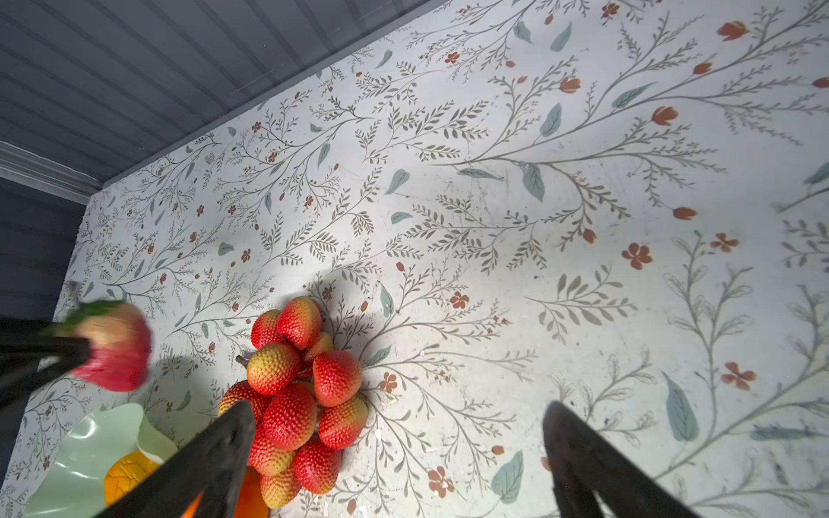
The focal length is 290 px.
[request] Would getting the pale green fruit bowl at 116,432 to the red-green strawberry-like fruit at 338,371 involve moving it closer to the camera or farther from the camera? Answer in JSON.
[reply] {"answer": "closer"}
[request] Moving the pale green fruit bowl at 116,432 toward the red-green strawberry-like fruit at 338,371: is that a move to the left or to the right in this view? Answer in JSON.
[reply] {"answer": "right"}
